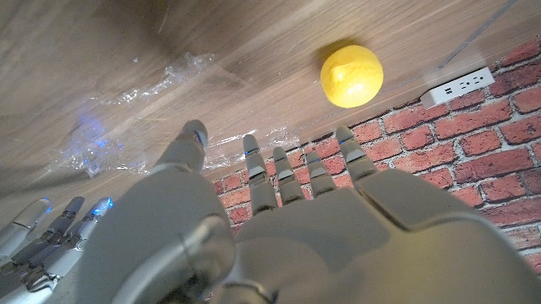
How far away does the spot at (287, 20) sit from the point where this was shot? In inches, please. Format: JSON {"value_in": 5.8}
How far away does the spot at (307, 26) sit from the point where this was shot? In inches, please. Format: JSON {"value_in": 6.3}
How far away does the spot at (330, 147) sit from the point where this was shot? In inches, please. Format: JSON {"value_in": 28.5}
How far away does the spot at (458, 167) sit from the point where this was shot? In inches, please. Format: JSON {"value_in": 23.5}
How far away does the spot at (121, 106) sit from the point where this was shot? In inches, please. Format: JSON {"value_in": 7.0}
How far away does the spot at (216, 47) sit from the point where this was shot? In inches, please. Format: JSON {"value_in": 5.9}
